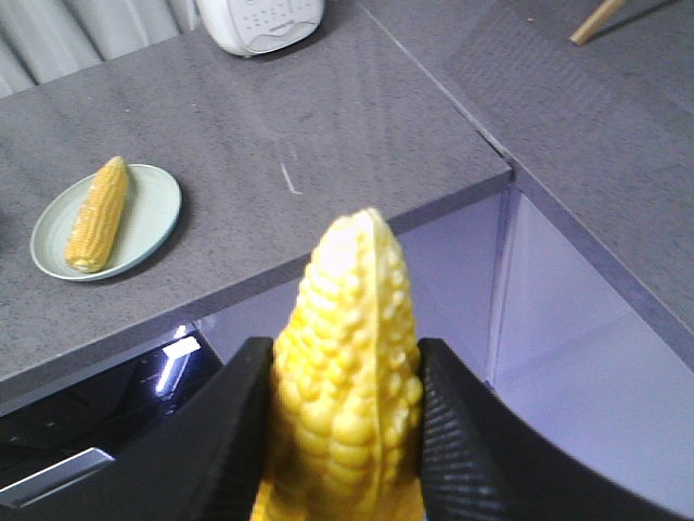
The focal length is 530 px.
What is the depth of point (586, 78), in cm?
74.0
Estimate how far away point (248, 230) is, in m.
0.672
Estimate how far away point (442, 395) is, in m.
0.095
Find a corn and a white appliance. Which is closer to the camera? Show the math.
Corn: pixel (345, 409), depth ≈ 9.9 cm
White appliance: pixel (249, 27), depth ≈ 85.1 cm
Comparison: 9.9 < 85.1
Closer: corn
